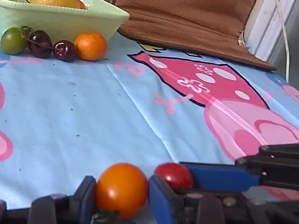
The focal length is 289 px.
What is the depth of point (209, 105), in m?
0.322
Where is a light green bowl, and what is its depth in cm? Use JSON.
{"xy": [58, 17], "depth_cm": 29.9}
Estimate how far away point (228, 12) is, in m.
0.653
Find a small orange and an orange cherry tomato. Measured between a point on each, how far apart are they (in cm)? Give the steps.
Small orange: pixel (91, 46), depth ≈ 31.5 cm
Orange cherry tomato: pixel (122, 189), depth ≈ 14.4 cm
Gap in the image plane ≈ 12.2 cm
Depth gap = 31.5 - 14.4 = 17.1 cm
Distance = sqrt(gap in the image plane^2 + depth gap^2) = sqrt(12.2^2 + 17.1^2) = 21.0 cm
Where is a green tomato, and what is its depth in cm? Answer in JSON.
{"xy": [12, 41], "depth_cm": 27.8}
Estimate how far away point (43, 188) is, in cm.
16.1
